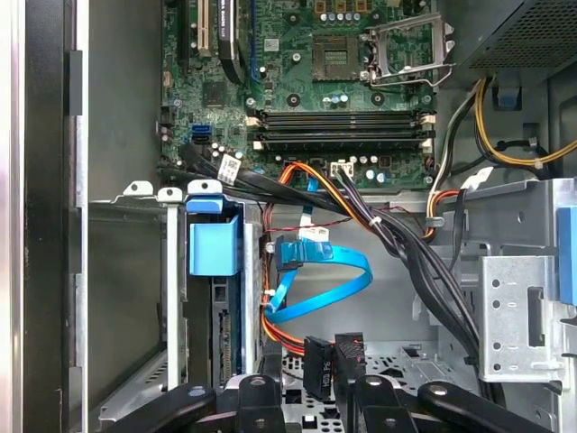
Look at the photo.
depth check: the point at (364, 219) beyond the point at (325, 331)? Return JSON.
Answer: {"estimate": false}
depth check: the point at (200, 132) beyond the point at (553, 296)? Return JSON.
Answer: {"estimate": true}
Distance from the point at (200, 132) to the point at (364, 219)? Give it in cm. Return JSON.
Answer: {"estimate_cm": 16.1}
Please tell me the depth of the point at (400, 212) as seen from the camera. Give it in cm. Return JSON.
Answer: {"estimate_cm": 32.0}
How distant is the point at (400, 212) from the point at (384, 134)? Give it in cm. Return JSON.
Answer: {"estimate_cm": 7.0}
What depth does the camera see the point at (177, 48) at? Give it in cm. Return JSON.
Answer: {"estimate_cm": 31.5}
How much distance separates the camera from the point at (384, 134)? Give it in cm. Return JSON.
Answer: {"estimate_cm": 30.7}
